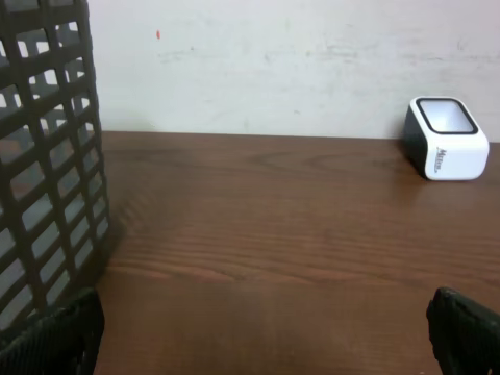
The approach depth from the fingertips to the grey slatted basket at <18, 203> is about 9.4 centimetres.
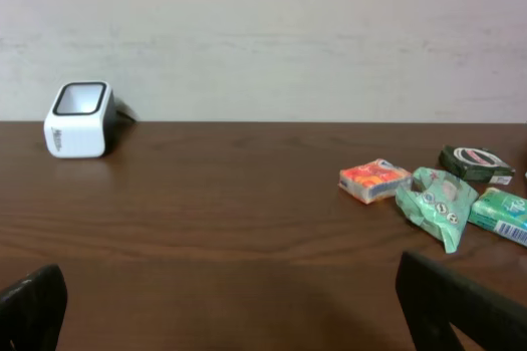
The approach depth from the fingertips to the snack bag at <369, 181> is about 28.0 centimetres.
